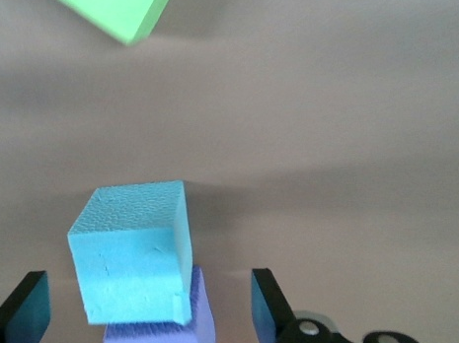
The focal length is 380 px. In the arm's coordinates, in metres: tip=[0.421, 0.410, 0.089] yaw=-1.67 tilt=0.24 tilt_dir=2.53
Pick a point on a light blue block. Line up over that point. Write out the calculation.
Light blue block: at (131, 264)
Going straight down, the gripper lands at: (163, 230)
Offset right in the picture: about -0.017 m
Offset up in the picture: about -0.021 m
Picture right, in the arm's axes = (cos(yaw), sin(yaw)) = (cos(-1.67), sin(-1.67)) = (-0.099, -0.995)
Picture up, in the arm's axes = (-sin(yaw), cos(yaw)) = (0.995, -0.099)
Move = offset right * picture right + offset up * picture up = -0.017 * (-0.099, -0.995) + (-0.021) * (0.995, -0.099) = (-0.019, 0.019) m
Goal = tip + move = (0.421, 0.410) + (-0.019, 0.019) = (0.402, 0.429) m
Length of the move = sqrt((-0.019)^2 + 0.019^2) = 0.027 m
Lined up to begin with (within 0.02 m)? 0.027 >= 0.02, so no
